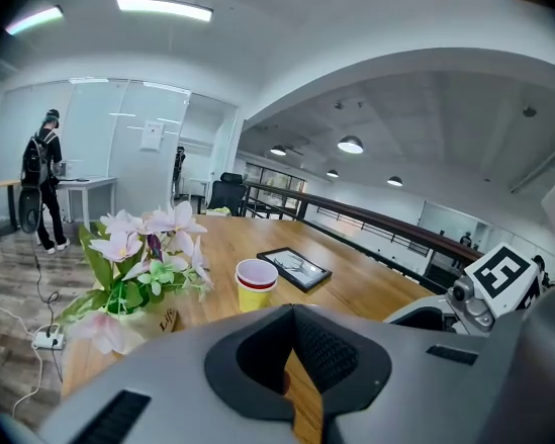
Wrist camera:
Could you tell me how far apart pixel (368, 175) and pixel (319, 97) really are? Answer: around 3.24 meters
At what distance from the camera does pixel (368, 175) appear? Answer: around 4.85 meters
Camera distance of pixel (309, 90)? Answer: around 1.43 meters
Who's farther from the camera here, pixel (319, 97) or pixel (260, 179)? Answer: pixel (260, 179)
Tell me whether pixel (246, 321) is closer to the camera than pixel (299, 117). Answer yes or no. Answer: yes
How far into the scene is pixel (372, 105), counting from the camera? Answer: around 2.48 meters
Based on this photo, what's the distance between pixel (372, 105) and pixel (260, 179)? Answer: around 4.58 meters
